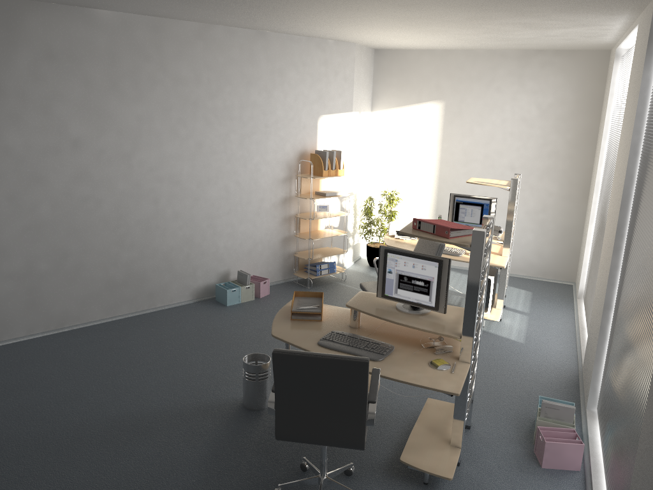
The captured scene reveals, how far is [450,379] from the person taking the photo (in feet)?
10.7

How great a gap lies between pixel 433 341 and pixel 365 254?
492 cm

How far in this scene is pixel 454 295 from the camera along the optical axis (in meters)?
6.97

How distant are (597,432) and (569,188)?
13.5 feet

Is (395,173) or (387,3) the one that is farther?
(395,173)

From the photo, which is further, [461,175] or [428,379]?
[461,175]

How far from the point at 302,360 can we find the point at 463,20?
3.58 meters

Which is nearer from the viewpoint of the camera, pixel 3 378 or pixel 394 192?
pixel 3 378

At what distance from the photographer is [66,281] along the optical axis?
17.8 feet

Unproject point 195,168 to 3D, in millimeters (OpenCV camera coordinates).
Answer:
(-1411, -821, 6090)

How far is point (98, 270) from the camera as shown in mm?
5625

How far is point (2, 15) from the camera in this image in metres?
4.65

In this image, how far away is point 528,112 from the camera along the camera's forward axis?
7.35 meters

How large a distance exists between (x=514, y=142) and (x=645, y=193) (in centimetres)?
425

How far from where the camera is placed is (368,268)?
7.95m

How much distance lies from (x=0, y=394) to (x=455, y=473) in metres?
3.40

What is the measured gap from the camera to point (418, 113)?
25.9ft

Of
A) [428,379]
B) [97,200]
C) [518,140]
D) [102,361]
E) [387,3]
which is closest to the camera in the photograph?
[428,379]

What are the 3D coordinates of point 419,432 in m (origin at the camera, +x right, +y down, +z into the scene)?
(0.62, 1.26, 3.78)

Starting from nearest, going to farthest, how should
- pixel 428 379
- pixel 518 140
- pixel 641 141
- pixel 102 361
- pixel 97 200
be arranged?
pixel 428 379 < pixel 641 141 < pixel 102 361 < pixel 97 200 < pixel 518 140

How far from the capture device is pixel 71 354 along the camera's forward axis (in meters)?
5.02

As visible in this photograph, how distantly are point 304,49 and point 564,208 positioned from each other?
155 inches

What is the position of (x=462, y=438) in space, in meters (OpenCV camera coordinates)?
(0.87, 1.23, 3.61)
